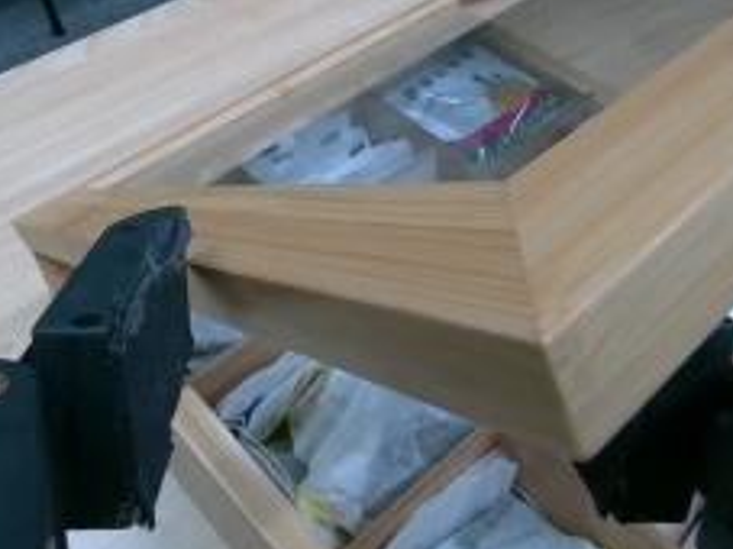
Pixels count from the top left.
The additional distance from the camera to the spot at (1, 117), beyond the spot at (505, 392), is 30.7 cm.
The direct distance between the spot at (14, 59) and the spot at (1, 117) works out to 130.5 cm.
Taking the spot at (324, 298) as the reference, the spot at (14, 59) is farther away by 139.8 cm.
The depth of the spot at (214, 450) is 19.4 cm.
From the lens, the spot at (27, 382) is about 7.2 cm away.
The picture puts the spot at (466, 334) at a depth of 7.7 cm.
